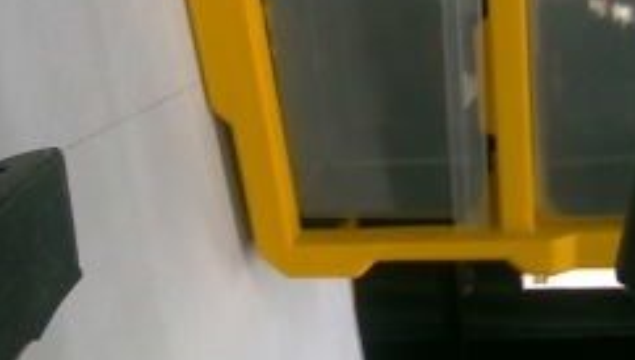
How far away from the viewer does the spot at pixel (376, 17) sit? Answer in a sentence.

The distance from the camera to the spot at pixel (376, 17) is 20.5 centimetres.

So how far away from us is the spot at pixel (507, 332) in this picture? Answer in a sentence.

The distance from the camera to the spot at pixel (507, 332) is 140.0 centimetres.

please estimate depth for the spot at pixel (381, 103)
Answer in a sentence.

The estimated depth of the spot at pixel (381, 103) from the camera is 21.8 centimetres.

